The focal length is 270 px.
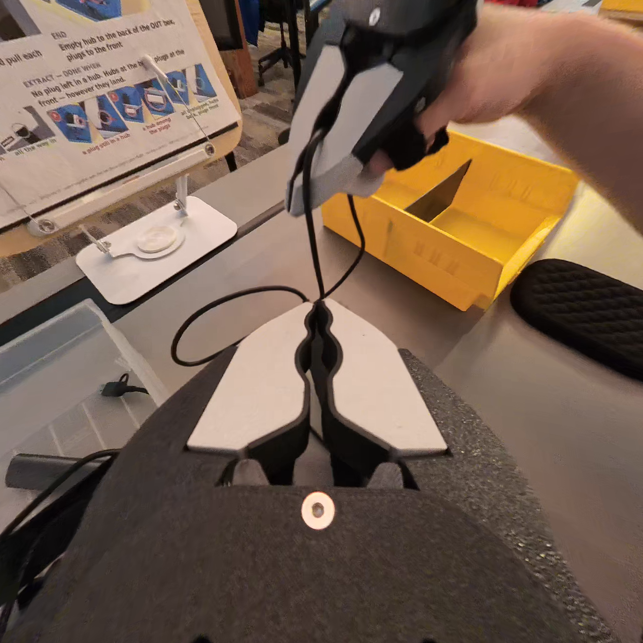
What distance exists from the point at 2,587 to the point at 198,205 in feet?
1.673

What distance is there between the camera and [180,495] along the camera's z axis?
55 mm

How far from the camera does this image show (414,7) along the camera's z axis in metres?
0.125

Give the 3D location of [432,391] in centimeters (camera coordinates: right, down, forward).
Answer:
(3.2, 2.1, 7.9)

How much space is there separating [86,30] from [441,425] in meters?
0.425

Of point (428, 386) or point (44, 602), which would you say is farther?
point (428, 386)

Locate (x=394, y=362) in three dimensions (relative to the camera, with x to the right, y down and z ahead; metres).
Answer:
(0.024, 0.014, 0.090)

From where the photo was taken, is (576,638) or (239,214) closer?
(576,638)

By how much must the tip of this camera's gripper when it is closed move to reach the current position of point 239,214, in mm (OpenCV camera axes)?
(-147, -185, 343)

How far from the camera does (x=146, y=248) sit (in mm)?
427

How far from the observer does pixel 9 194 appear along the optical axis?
0.813 feet

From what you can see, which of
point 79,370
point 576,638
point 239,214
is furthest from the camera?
point 239,214

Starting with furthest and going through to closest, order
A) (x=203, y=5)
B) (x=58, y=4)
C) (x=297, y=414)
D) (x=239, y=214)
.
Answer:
(x=203, y=5)
(x=239, y=214)
(x=58, y=4)
(x=297, y=414)

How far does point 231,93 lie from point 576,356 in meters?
0.533

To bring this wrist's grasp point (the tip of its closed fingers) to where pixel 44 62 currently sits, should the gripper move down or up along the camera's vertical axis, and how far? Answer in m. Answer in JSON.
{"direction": "up", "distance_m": 0.221}

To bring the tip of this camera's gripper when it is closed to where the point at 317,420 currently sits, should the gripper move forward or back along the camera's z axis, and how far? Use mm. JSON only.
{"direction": "forward", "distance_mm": 146}

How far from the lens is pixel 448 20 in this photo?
12.1 centimetres

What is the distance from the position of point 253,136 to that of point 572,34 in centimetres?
247.6

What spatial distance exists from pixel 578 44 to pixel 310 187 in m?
0.171

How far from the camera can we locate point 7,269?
1.466 m

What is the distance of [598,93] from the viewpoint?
161 mm

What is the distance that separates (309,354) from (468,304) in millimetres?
304

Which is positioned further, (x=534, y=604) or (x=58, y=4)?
(x=58, y=4)

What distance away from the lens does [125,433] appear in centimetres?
28.7

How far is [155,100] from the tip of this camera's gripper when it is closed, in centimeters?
33.2

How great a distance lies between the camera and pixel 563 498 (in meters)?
0.245

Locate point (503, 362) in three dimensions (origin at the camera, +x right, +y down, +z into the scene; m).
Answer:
(0.215, 0.048, 0.319)
